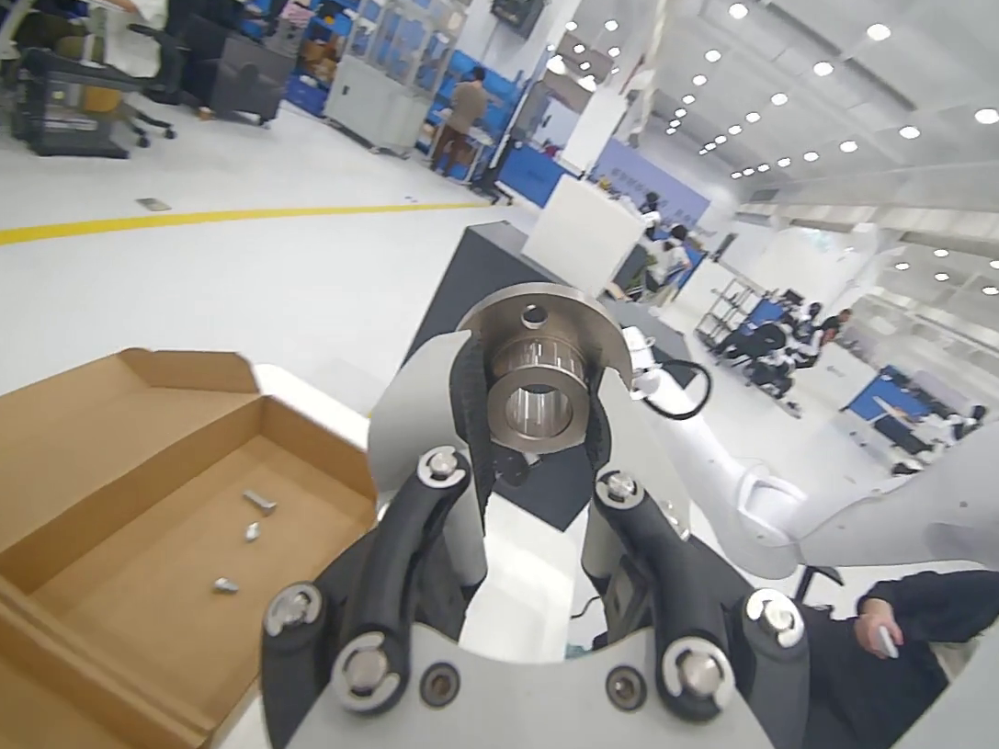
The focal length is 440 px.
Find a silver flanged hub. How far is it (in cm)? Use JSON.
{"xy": [550, 338], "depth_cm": 13.8}
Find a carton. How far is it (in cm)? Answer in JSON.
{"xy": [104, 510], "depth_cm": 38.2}
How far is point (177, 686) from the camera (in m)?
0.34
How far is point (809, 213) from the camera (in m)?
6.54
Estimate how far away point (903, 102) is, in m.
4.92
